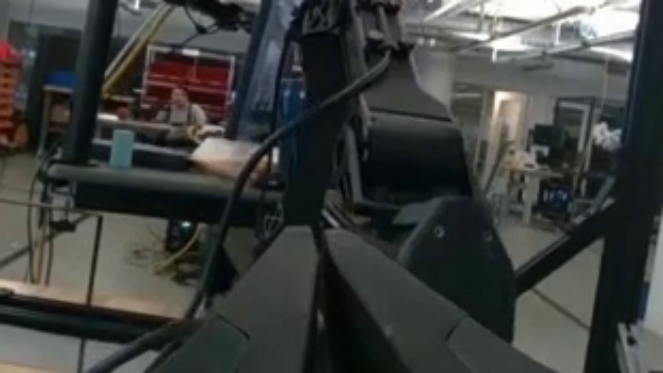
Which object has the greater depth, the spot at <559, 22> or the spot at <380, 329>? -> The spot at <559, 22>, by depth.
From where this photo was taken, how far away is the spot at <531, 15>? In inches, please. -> Maybe 179.3 in.
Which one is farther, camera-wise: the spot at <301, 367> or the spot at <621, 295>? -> The spot at <621, 295>.
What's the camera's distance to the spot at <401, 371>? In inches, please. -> I'd estimate 2.7 in.
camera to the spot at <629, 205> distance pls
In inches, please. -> I'd estimate 27.7 in.
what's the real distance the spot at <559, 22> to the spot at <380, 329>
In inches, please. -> 188.0 in or so.
